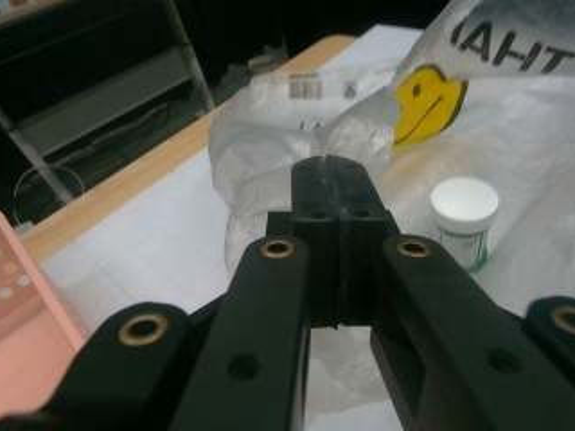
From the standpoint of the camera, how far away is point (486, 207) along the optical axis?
227 mm

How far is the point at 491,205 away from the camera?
22.7 centimetres

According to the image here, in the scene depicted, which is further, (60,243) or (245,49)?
(245,49)

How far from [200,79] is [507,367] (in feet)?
6.16

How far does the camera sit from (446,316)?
6.0 centimetres

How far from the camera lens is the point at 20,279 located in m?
0.32

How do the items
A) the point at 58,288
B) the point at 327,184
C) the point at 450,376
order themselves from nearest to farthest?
the point at 450,376 < the point at 327,184 < the point at 58,288

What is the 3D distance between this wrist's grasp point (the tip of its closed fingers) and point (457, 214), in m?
0.15

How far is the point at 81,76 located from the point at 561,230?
1688mm

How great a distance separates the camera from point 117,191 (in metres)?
0.45

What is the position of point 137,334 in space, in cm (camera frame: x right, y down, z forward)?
(-2.4, 1.9, 6.3)

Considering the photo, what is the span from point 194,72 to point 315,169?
1.79 metres

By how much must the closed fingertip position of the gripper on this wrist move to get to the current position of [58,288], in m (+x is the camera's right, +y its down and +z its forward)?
(-0.187, 0.061, 0.202)

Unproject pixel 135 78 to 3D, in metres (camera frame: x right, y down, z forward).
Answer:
(-0.637, -0.580, 1.670)

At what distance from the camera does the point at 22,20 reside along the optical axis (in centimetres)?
89.1

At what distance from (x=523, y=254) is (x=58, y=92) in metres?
1.67

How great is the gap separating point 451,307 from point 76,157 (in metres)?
2.11

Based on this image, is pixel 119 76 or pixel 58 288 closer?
pixel 58 288

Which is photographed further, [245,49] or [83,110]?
[245,49]

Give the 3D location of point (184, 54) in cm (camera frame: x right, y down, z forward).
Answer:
(-44.9, -70.5, 172.6)

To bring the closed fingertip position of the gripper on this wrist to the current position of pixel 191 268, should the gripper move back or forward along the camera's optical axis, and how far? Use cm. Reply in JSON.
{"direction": "forward", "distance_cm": 21.3}

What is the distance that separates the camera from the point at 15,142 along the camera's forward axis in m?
1.41

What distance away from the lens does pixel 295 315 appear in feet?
0.20

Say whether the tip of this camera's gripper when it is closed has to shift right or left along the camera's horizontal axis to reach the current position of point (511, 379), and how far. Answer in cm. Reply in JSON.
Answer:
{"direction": "right", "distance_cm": 1.9}

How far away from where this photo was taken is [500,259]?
0.856 feet

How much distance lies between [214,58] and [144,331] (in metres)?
2.25

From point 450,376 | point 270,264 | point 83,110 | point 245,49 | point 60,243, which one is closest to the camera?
point 450,376
